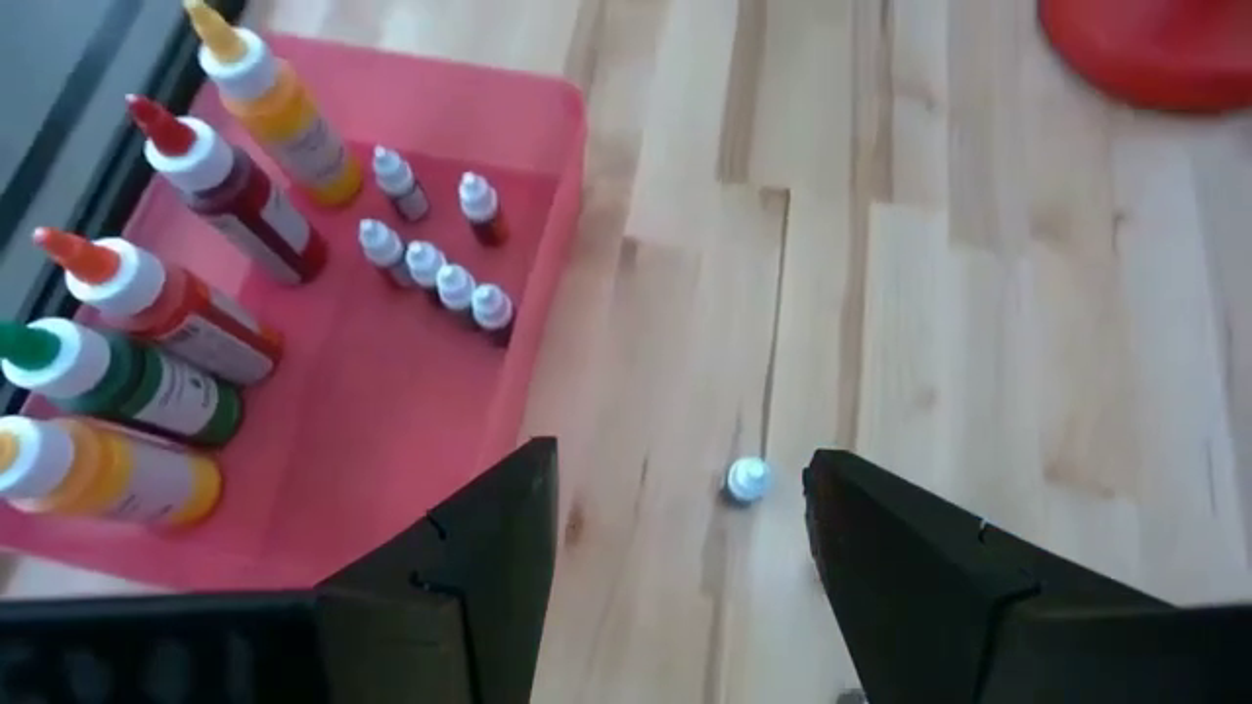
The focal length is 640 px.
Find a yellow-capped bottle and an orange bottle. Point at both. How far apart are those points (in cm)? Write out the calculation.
Yellow-capped bottle: pixel (267, 98), depth ≈ 28.2 cm
Orange bottle: pixel (153, 300), depth ≈ 24.5 cm
Gap across the image ≈ 9.7 cm
Depth gap = 28.2 - 24.5 = 3.7 cm
Straight-line distance = √(gap across the image² + depth gap²) = √(9.7² + 3.7²) = 10.4 cm
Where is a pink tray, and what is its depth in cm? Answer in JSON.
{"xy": [384, 413], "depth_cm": 31.6}
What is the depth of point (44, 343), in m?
0.22
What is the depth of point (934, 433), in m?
0.31
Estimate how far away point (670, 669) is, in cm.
27.5
